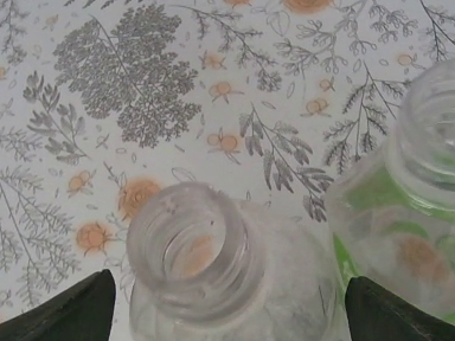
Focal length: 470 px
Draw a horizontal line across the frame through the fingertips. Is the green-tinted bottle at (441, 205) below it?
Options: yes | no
no
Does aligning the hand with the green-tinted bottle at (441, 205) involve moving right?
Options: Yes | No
Yes
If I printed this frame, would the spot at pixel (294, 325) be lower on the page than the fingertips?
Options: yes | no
yes
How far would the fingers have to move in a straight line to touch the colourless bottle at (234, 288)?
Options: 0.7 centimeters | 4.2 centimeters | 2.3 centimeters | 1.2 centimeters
4.2 centimeters
